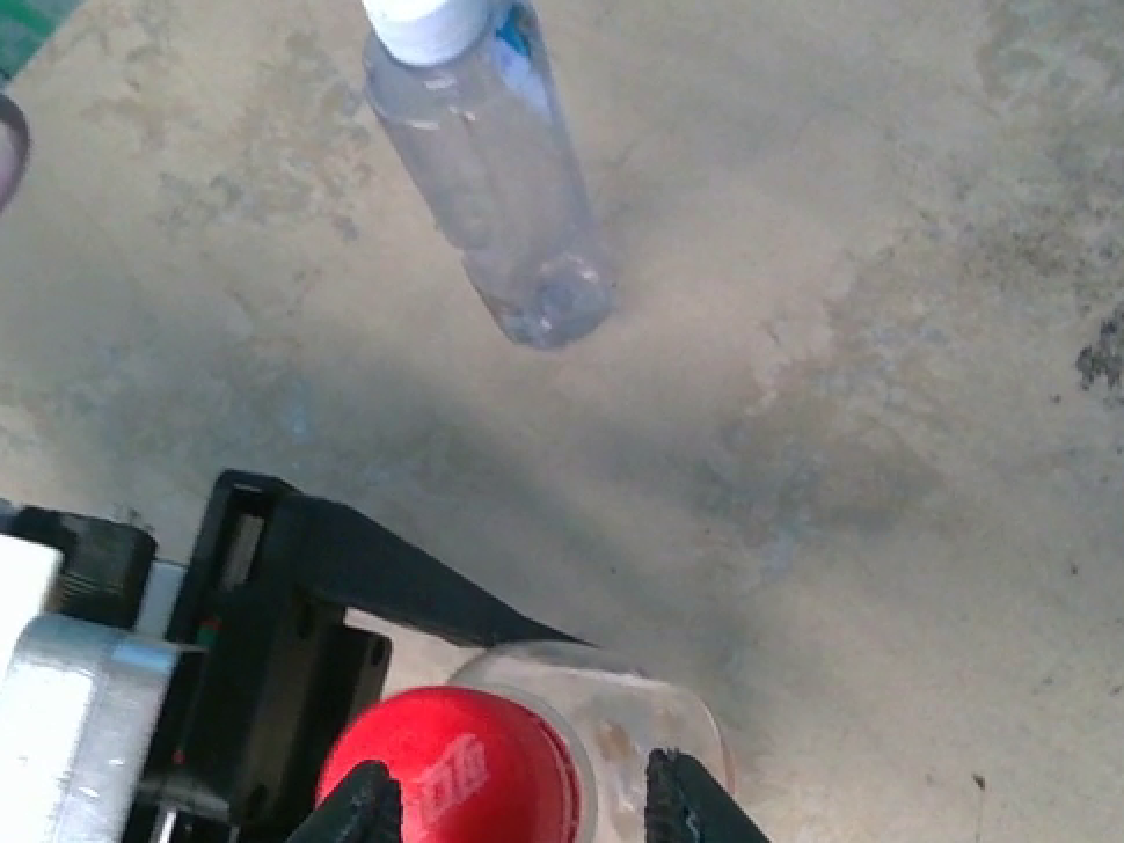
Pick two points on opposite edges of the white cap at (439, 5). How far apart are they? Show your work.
Actual size ≈ 3.4 cm
Endpoints: (365, 5), (490, 5)
Size in the image = 490 − 365 = 125 px
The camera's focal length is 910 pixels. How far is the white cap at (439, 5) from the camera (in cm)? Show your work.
Depth = focal length × actual size / size in the image = 910 × 3.4 / 125 = 24.8 cm
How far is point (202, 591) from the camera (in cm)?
20.0
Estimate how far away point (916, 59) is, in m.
0.393
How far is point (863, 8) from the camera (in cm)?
40.7
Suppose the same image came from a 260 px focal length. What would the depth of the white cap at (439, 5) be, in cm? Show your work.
Depth = focal length × actual size / size in the image = 260 × 3.4 / 125 = 7.1 cm
